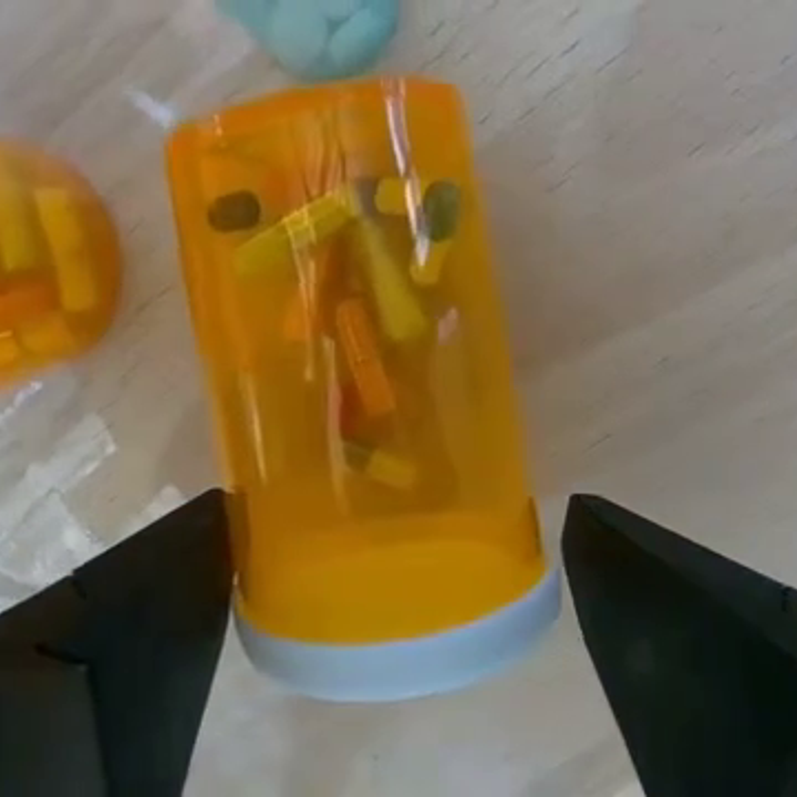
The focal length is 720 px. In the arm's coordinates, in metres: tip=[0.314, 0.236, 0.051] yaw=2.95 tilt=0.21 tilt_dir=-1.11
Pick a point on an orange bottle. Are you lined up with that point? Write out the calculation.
Orange bottle: pixel (399, 578)
Spot straight below the gripper: (404, 530)
Gap right in the picture ≈ 0.001 m
Gap up in the picture ≈ 0.001 m
Picture right, in the arm's axes = (cos(yaw), sin(yaw)) = (cos(2.95), sin(2.95)) = (-0.982, 0.190)
Picture up, in the arm's axes = (-sin(yaw), cos(yaw)) = (-0.190, -0.982)
Move = gap right × picture right + gap up × picture up = 0.001 × (-0.982, 0.190) + 0.001 × (-0.190, -0.982) = (-0.001, -0.001) m
Goal = tip + move = (0.314, 0.236) + (-0.001, -0.001) = (0.313, 0.235) m
Length of the move = √((-0.001)² + (-0.001)²) = 0.001 m
Lined up (within 0.02 m)? 0.001 < 0.02, so yes
